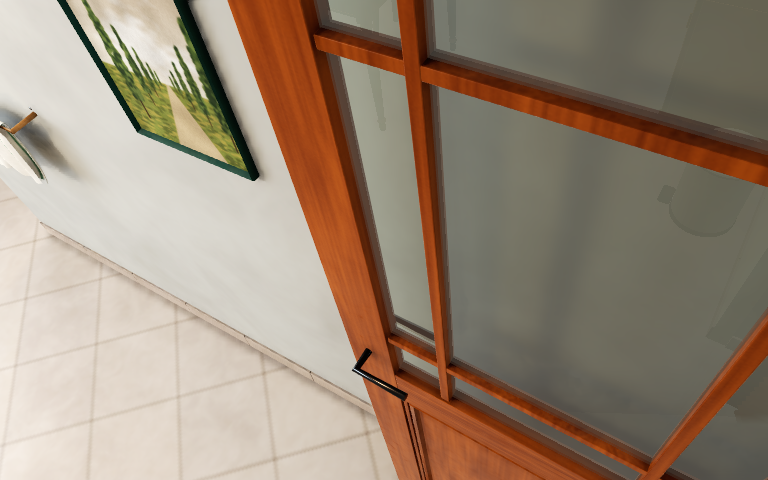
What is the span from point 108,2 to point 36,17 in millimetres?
326

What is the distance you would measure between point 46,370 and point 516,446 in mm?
2057

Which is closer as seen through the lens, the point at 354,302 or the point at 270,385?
the point at 354,302

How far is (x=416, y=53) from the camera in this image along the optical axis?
0.513 m

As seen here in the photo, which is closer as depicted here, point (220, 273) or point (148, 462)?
point (220, 273)

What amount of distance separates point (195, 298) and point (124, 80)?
1.235 meters

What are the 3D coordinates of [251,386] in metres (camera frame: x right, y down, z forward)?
(-0.495, 0.548, 2.252)

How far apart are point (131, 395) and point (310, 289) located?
1.165 metres

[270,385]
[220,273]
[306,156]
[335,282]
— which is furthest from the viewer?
[270,385]

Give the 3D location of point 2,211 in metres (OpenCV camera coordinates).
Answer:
(-1.882, -0.141, 2.972)

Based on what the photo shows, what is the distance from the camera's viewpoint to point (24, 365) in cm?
242.6

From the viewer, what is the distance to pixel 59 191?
2.185 metres

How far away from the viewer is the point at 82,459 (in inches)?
85.08

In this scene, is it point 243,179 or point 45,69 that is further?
point 45,69

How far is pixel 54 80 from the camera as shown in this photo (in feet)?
4.665

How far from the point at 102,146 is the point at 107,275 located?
1.236 m

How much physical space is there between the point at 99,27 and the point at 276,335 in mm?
1213

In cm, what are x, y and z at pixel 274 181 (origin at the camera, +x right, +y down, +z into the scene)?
(-21.8, -11.7, 120.0)

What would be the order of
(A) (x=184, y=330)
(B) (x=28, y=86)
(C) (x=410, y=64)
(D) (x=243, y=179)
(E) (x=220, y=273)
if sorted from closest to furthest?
(C) (x=410, y=64)
(D) (x=243, y=179)
(B) (x=28, y=86)
(E) (x=220, y=273)
(A) (x=184, y=330)

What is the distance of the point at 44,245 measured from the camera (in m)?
2.803

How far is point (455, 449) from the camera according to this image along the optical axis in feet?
4.506

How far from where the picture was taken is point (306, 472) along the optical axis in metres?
2.039

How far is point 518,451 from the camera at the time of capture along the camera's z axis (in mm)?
1111
